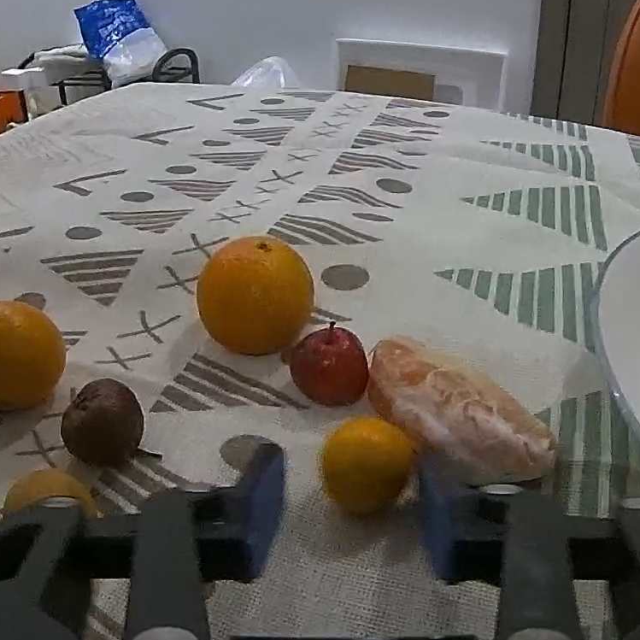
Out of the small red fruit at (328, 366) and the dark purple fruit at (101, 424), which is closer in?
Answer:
The dark purple fruit
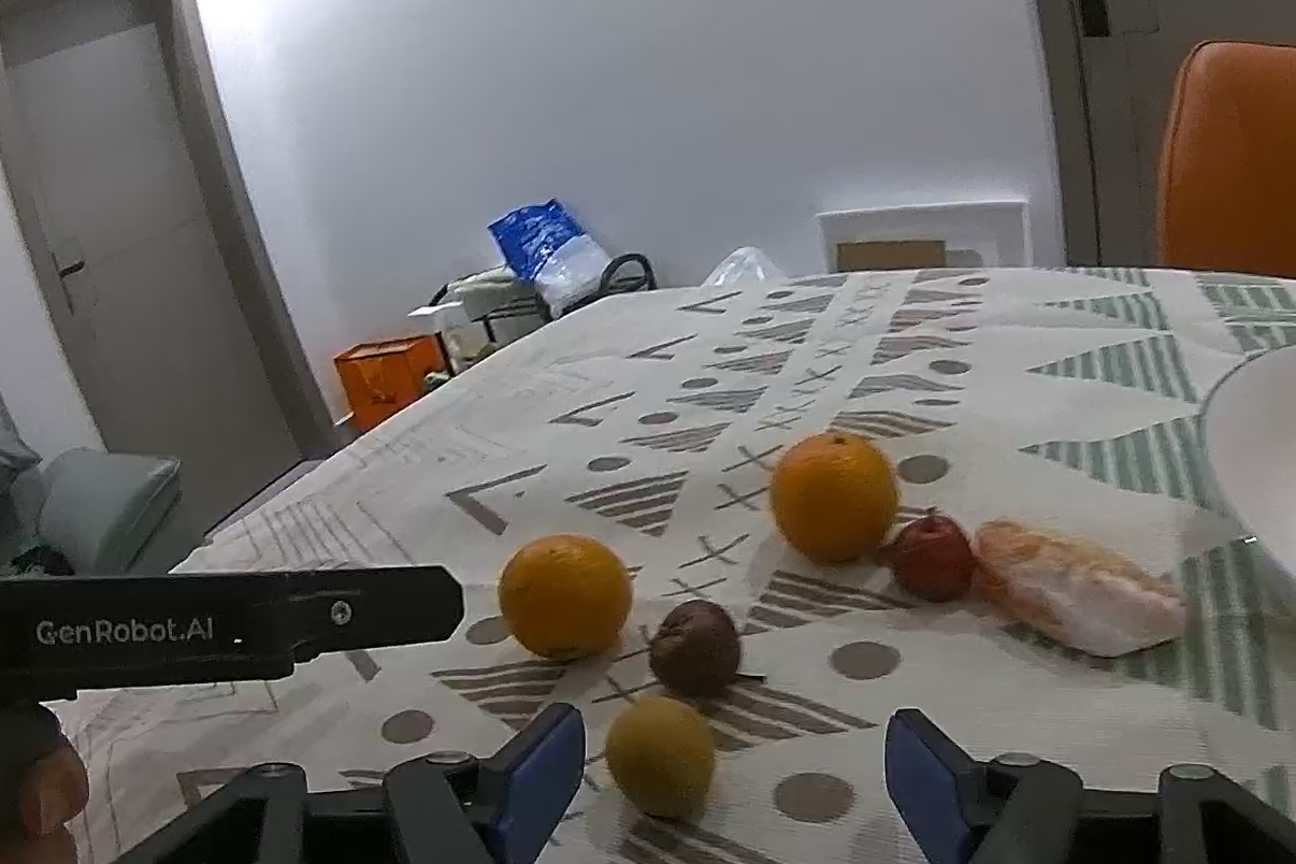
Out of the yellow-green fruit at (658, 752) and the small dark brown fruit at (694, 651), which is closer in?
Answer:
The yellow-green fruit
